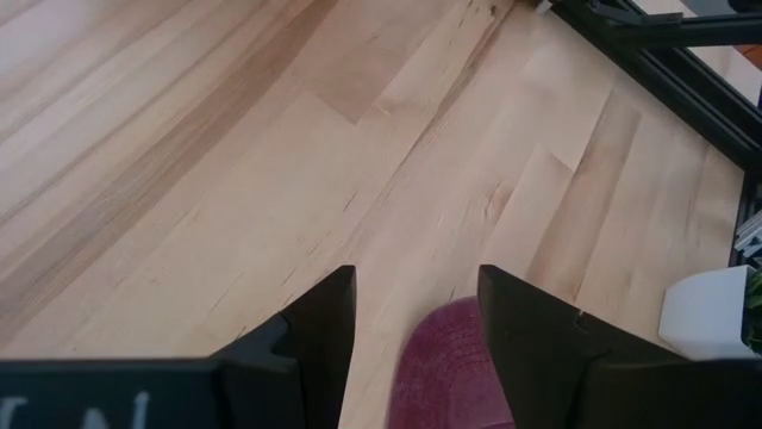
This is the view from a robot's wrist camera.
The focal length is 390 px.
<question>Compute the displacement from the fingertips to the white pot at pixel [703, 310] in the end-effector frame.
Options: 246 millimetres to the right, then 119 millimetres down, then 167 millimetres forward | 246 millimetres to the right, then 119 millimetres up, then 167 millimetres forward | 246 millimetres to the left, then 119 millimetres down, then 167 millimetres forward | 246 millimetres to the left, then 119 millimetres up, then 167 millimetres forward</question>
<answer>246 millimetres to the right, then 119 millimetres down, then 167 millimetres forward</answer>
